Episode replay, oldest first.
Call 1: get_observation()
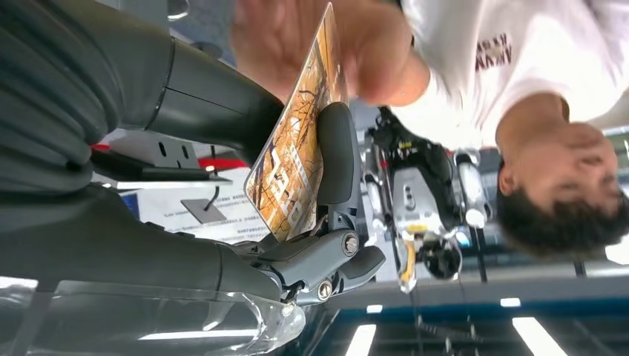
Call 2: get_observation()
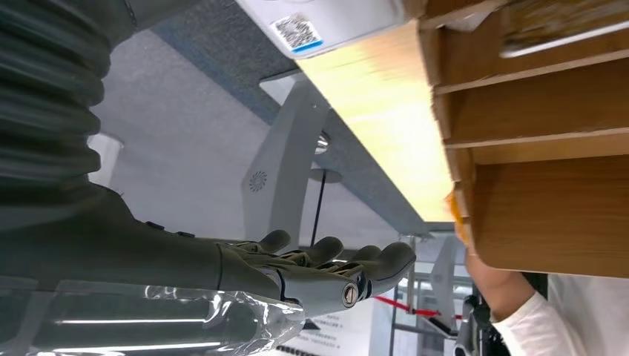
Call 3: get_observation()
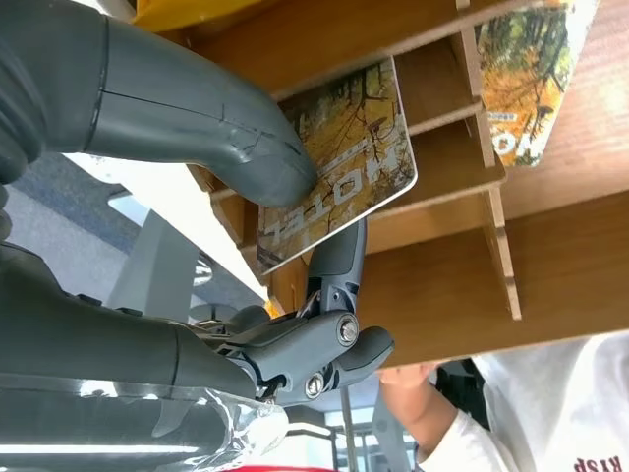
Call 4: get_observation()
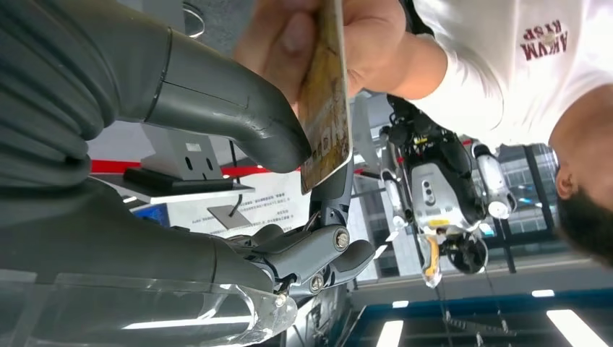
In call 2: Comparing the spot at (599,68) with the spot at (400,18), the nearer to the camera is the spot at (599,68).
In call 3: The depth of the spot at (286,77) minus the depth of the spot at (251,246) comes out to -3 centimetres.
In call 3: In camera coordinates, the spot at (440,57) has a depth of 12 centimetres.
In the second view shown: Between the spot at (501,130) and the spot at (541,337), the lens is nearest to the spot at (501,130).
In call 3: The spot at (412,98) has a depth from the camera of 12 centimetres.
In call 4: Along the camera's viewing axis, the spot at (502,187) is 141 centimetres out.
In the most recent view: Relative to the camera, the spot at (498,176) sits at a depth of 141 centimetres.
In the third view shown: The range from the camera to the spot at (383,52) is 11 centimetres.
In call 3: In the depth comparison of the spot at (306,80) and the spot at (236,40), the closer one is the spot at (306,80).
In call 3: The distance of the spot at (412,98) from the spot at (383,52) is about 2 centimetres.
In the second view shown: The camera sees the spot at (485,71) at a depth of 10 centimetres.
